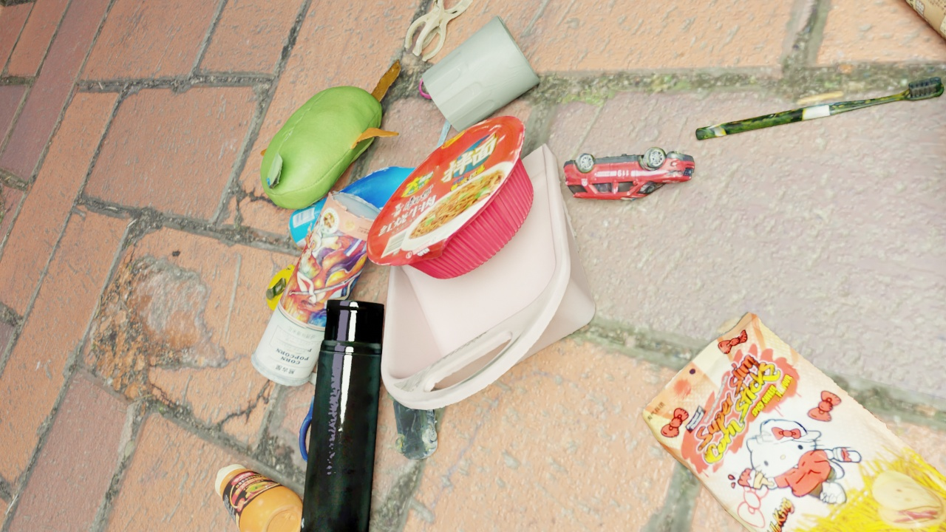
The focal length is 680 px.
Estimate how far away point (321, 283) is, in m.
0.714
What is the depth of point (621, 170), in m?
0.600
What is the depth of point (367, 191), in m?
0.762
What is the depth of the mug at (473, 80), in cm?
75.2
